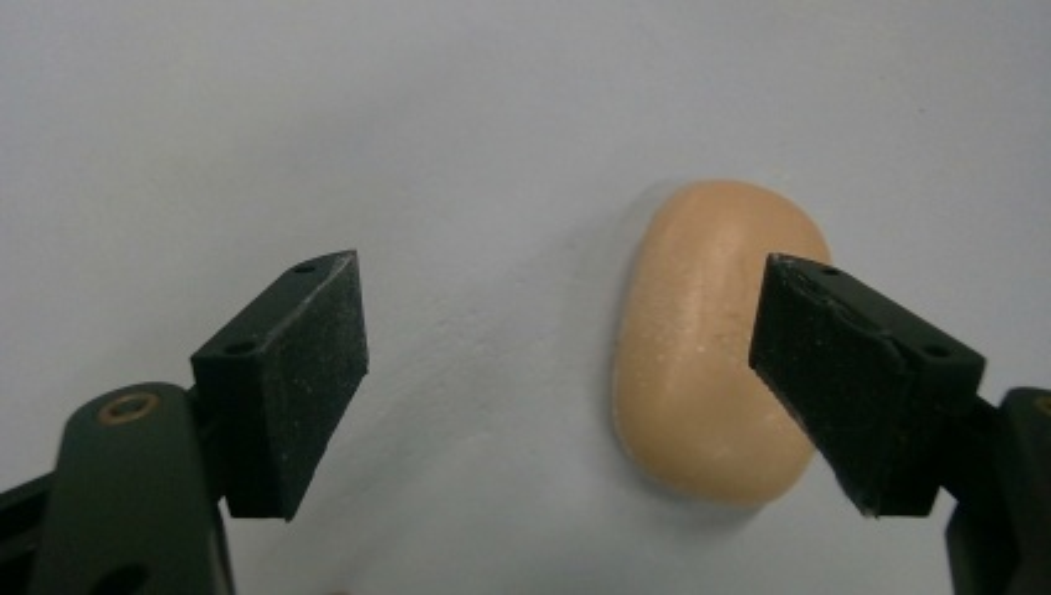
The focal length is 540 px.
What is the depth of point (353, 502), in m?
0.137
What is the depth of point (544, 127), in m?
0.182
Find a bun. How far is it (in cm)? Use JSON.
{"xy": [707, 345], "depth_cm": 13.6}
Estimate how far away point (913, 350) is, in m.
0.070
